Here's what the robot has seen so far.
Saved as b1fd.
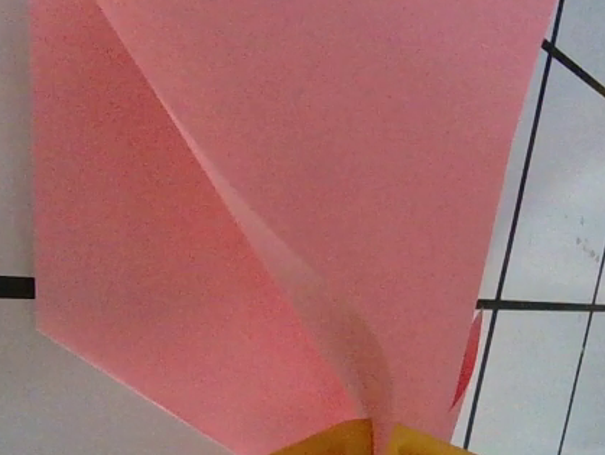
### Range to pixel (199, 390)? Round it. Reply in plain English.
Along the camera's viewing axis, pixel (199, 390) is 13 cm out.

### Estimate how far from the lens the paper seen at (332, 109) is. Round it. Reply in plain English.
The estimated depth of the paper seen at (332, 109) from the camera is 14 cm.

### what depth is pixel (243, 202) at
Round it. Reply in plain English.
The distance between the lens and pixel (243, 202) is 13 cm.

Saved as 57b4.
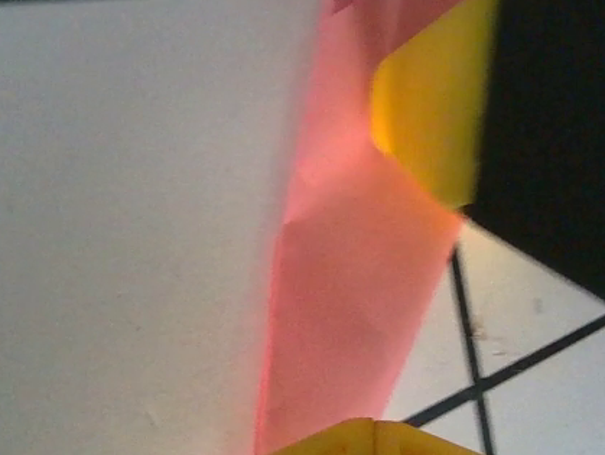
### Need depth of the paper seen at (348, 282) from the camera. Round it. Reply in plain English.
The distance between the lens and the paper seen at (348, 282) is 12 cm.

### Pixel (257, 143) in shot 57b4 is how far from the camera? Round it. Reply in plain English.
Pixel (257, 143) in shot 57b4 has a depth from the camera of 11 cm.

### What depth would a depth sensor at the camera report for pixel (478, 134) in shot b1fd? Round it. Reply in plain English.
The range from the camera to pixel (478, 134) in shot b1fd is 19 cm.

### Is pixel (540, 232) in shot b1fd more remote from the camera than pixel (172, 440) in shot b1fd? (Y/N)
Y

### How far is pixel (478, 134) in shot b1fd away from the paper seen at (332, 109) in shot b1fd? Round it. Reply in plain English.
The distance separating pixel (478, 134) in shot b1fd and the paper seen at (332, 109) in shot b1fd is roughly 7 cm.

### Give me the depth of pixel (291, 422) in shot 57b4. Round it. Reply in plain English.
In camera coordinates, pixel (291, 422) in shot 57b4 has a depth of 12 cm.

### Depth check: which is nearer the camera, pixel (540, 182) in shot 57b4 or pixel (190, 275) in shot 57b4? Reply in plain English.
Between pixel (190, 275) in shot 57b4 and pixel (540, 182) in shot 57b4, the nearer to the camera turns out to be pixel (540, 182) in shot 57b4.

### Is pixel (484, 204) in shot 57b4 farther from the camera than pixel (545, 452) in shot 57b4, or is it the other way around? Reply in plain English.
Between pixel (545, 452) in shot 57b4 and pixel (484, 204) in shot 57b4, the one that lies farther from the camera is pixel (545, 452) in shot 57b4.

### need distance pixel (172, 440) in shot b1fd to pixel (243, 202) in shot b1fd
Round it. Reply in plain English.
The distance from pixel (172, 440) in shot b1fd to pixel (243, 202) in shot b1fd is 6 cm.

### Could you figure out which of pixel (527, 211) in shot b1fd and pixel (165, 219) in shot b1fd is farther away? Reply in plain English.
Looking at pixel (527, 211) in shot b1fd and pixel (165, 219) in shot b1fd, the one further back is pixel (527, 211) in shot b1fd.

